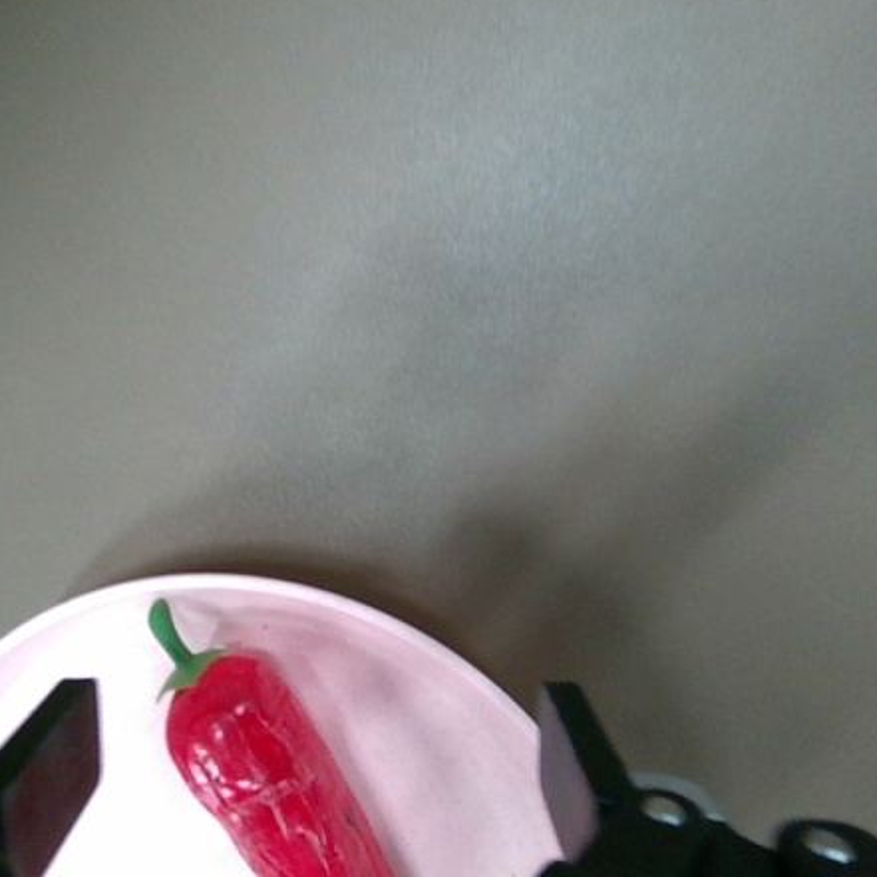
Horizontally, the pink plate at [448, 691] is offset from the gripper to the right.
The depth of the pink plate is nineteen centimetres.
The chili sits three centimetres from the gripper's fingertips.
